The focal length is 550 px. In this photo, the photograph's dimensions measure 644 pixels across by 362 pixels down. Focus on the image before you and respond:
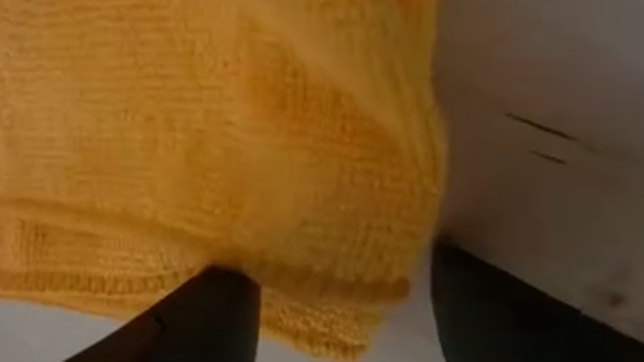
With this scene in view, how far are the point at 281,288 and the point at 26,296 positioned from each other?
6.4 cm

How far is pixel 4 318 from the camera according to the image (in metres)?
0.141

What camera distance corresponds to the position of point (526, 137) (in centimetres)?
8.8

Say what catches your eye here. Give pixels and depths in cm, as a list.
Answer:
- towel (354, 298): 10.3 cm

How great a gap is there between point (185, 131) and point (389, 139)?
0.039m

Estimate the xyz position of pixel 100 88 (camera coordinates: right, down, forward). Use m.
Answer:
(-0.043, -0.018, 0.104)

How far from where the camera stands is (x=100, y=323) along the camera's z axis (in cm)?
13.1

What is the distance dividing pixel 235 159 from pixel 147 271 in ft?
0.111

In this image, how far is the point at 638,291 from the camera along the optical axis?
0.093 meters

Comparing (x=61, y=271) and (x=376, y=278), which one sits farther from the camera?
(x=61, y=271)

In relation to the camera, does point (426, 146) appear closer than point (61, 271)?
Yes

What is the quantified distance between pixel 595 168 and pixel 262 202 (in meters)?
0.057

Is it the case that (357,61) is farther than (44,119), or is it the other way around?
(44,119)

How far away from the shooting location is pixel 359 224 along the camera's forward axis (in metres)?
0.096

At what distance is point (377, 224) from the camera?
0.315 feet

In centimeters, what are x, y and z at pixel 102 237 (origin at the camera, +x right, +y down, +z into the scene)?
(-4.7, 1.2, 11.6)

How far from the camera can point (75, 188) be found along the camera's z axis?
114 millimetres

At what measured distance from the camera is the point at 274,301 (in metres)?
0.108
